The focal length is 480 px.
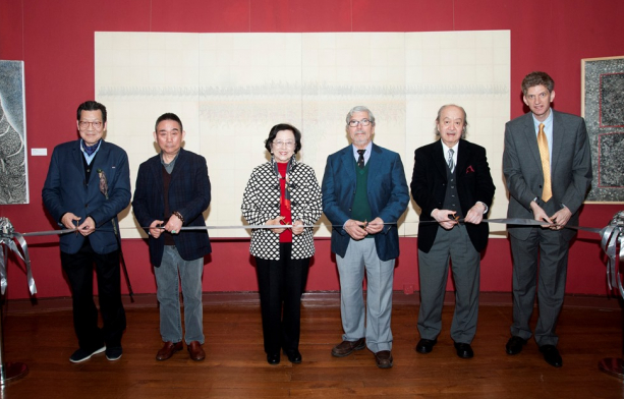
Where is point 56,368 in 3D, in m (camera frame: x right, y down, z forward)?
(-1.83, 1.21, 3.39)

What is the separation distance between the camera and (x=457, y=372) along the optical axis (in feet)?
10.8

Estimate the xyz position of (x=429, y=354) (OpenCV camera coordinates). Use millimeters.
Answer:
(879, 1166, 3609)

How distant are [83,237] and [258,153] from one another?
200cm

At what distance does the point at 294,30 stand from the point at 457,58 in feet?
5.53

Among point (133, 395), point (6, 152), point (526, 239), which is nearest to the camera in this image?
point (133, 395)

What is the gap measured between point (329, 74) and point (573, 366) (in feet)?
10.8

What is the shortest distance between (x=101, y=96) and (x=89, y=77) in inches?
10.4

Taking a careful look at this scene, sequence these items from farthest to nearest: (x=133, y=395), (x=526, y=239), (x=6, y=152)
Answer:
(x=6, y=152) > (x=526, y=239) > (x=133, y=395)

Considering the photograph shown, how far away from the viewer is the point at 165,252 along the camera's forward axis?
11.5ft

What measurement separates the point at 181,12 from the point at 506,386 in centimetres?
440

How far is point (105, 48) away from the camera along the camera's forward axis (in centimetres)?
474

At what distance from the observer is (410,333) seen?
4.10m

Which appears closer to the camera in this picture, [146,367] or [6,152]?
[146,367]

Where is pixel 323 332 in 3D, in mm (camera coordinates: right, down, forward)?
(96, 1145, 4122)

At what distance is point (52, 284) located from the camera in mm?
4948

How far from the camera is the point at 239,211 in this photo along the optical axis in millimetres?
4951

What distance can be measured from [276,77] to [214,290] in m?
2.33

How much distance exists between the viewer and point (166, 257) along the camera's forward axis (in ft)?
11.5

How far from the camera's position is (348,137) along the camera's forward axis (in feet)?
16.0

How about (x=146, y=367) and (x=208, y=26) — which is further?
(x=208, y=26)

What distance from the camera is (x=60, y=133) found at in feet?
15.8

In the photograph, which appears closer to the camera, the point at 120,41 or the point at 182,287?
the point at 182,287
